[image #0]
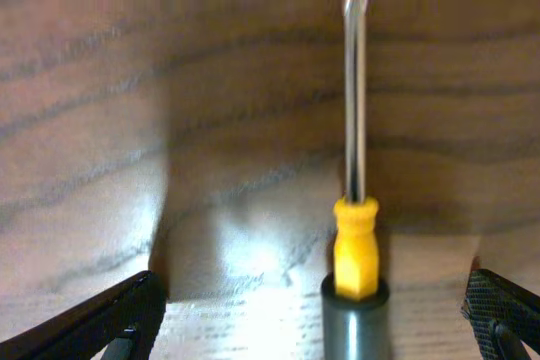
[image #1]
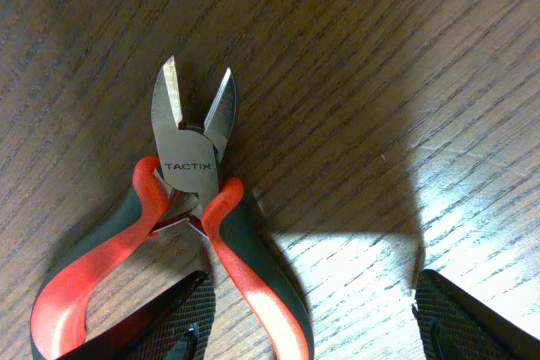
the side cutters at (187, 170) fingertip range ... 50 mm
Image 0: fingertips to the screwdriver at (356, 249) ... right: 12 mm; up: 23 mm; back: 7 mm
